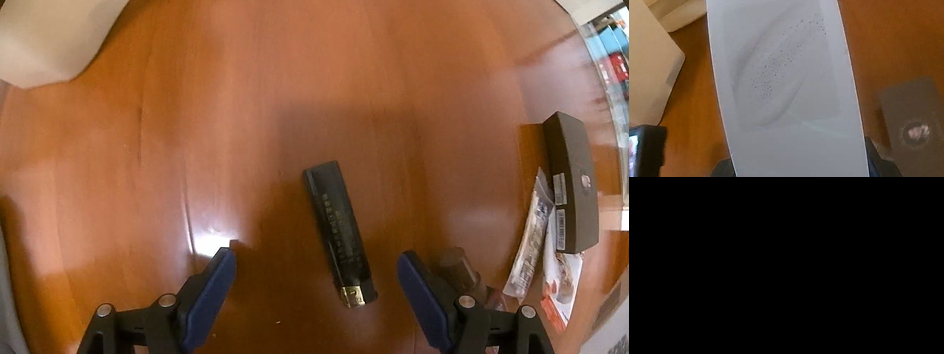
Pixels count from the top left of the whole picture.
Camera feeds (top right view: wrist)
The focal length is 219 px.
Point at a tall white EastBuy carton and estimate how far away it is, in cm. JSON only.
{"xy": [781, 73], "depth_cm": 8.8}
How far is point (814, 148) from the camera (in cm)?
8.7
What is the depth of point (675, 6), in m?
0.477
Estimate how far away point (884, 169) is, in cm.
8.7
